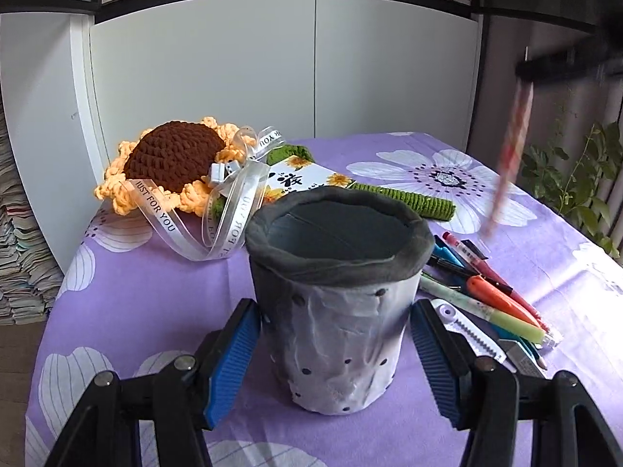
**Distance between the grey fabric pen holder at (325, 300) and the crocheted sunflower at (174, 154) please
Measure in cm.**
27.1

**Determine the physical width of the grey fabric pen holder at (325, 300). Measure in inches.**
2.4

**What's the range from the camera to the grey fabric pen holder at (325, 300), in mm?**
90

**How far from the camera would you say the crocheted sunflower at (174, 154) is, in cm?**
27.4

